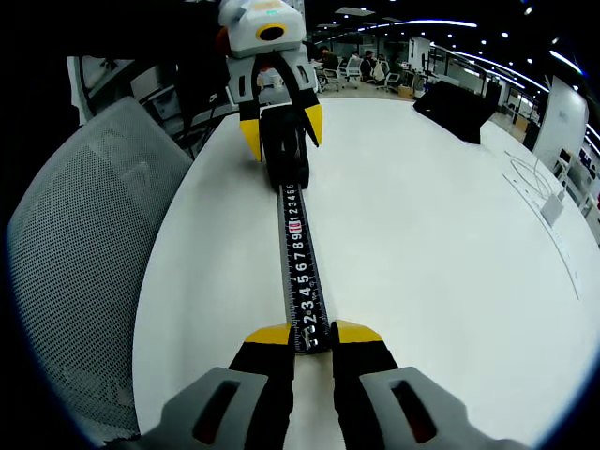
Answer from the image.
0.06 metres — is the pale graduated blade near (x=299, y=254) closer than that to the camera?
no
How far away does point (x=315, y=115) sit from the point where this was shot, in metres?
0.191 metres
